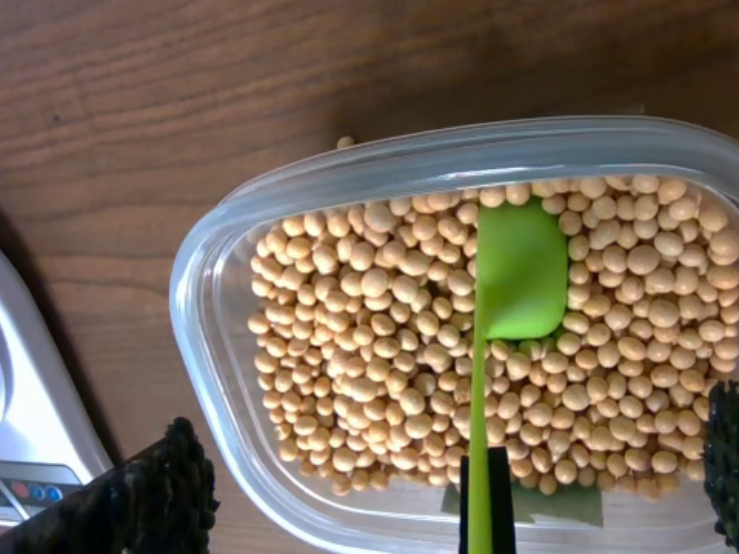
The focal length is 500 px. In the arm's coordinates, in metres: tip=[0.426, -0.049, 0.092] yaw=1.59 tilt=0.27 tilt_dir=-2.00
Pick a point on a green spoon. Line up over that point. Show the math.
Green spoon: at (521, 302)
Going straight down, the gripper lands at: (483, 343)
Offset right in the picture ≈ 0.010 m
Offset up in the picture ≈ 0.015 m
Picture right, in the arm's axes = (cos(yaw), sin(yaw)) = (cos(1.59), sin(1.59)) = (-0.019, 1.000)
Picture up, in the arm's axes = (-sin(yaw), cos(yaw)) = (-1.000, -0.019)
Move = offset right × picture right + offset up × picture up = 0.010 × (-0.019, 1.000) + 0.015 × (-1.000, -0.019) = (-0.015, 0.010) m
Goal = tip + move = (0.426, -0.049) + (-0.015, 0.010) = (0.411, -0.039) m
Length of the move = √((-0.015)² + 0.010²) = 0.018 m
Lined up already (within 0.02 m)? 0.018 < 0.02, so yes
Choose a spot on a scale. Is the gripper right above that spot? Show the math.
Scale: at (28, 451)
Going straight down, the gripper lands at: (483, 343)
Offset right in the picture ≈ -0.252 m
Offset up in the picture ≈ -0.114 m
Picture right, in the arm's axes = (cos(yaw), sin(yaw)) = (cos(1.59), sin(1.59)) = (-0.019, 1.000)
Picture up, in the arm's axes = (-sin(yaw), cos(yaw)) = (-1.000, -0.019)
Move = offset right × picture right + offset up × picture up = -0.252 × (-0.019, 1.000) + (-0.114) × (-1.000, -0.019) = (0.119, -0.250) m
Goal = tip + move = (0.426, -0.049) + (0.119, -0.250) = (0.545, -0.299) m
Length of the move = √(0.119² + (-0.250)²) = 0.277 m
Lined up (within 0.02 m)? 0.277 ≥ 0.02, so no
